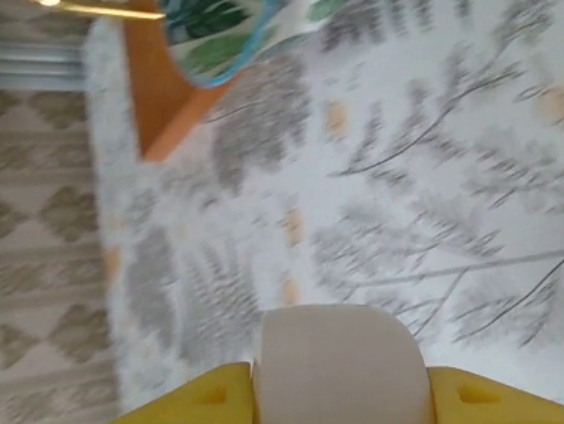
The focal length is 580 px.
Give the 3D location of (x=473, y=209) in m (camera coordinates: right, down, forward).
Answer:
(0.060, -0.001, 0.179)

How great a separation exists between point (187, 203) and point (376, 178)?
21.6 cm

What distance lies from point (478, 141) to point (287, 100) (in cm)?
12.1

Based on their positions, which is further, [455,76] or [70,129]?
[70,129]

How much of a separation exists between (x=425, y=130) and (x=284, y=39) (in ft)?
0.190

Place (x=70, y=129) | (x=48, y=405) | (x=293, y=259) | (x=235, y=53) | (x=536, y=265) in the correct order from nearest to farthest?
1. (x=536, y=265)
2. (x=235, y=53)
3. (x=293, y=259)
4. (x=48, y=405)
5. (x=70, y=129)

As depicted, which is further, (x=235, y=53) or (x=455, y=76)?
(x=235, y=53)

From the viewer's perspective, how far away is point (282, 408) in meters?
0.076

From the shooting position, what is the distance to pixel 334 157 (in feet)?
0.805

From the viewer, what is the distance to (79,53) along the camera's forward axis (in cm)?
73.5

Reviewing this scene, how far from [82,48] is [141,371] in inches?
14.46

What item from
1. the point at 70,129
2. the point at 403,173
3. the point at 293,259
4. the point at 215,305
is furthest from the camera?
the point at 70,129

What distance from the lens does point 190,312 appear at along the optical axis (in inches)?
16.65

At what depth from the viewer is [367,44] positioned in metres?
0.219

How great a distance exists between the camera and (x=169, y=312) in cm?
46.6

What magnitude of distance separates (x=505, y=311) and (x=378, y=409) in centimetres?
11.3

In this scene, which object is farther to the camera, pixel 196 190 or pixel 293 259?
pixel 196 190

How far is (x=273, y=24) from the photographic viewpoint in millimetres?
183

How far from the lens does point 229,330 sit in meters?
0.364

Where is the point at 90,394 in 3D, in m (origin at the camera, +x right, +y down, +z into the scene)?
(-0.221, 0.211, 0.710)

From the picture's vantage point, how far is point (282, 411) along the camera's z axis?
2.99 inches

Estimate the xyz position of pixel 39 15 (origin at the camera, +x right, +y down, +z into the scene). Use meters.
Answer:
(-0.260, -0.211, 0.638)

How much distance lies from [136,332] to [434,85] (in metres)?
0.440
